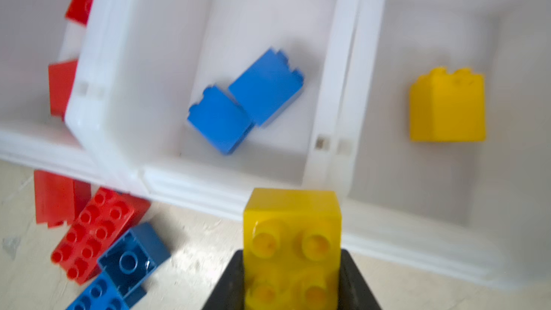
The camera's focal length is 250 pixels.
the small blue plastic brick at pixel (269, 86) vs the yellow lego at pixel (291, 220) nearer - The yellow lego.
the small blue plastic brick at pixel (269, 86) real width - 3.9 cm.
